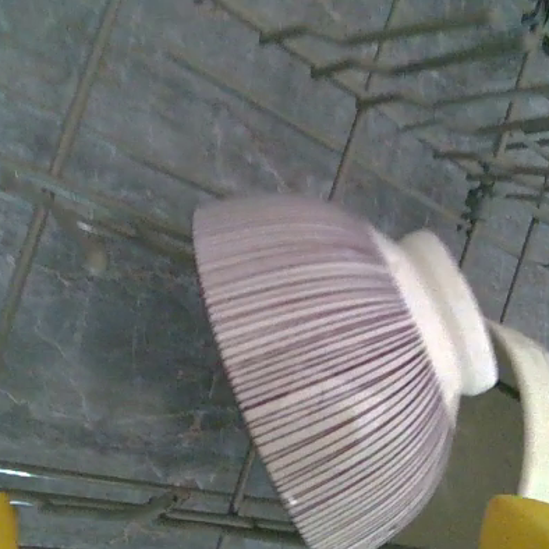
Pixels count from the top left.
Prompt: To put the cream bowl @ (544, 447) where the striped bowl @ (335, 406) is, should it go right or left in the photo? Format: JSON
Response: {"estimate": "left"}

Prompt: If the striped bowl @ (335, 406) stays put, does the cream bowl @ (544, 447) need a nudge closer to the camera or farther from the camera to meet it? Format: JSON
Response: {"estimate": "closer"}

